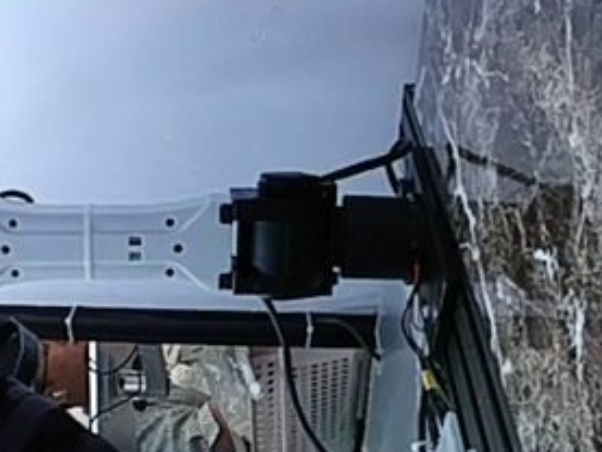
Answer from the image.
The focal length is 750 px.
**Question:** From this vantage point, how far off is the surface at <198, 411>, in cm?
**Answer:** 109.0 cm.

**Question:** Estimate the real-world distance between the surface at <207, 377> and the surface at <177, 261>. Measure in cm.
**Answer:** 51.4 cm.

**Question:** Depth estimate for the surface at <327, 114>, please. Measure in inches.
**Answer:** 28.5 in.

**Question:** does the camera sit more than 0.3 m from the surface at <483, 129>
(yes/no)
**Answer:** Yes.

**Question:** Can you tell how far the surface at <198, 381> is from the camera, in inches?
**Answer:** 40.9 in.

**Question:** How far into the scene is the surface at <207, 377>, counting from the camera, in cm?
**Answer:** 99.1 cm.

